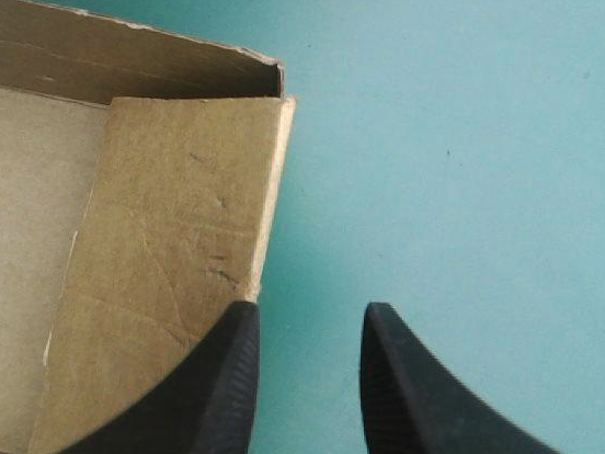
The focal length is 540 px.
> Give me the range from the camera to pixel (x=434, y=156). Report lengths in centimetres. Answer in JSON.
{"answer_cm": 28.3}
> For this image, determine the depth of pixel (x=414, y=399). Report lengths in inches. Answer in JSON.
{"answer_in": 3.2}
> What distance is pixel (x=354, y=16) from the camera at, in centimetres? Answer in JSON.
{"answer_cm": 28.2}
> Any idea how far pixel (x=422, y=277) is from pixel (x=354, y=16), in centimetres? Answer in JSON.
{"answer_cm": 14.2}
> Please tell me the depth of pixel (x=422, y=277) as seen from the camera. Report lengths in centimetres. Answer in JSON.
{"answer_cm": 28.3}
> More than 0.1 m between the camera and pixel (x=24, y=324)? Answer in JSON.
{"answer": true}
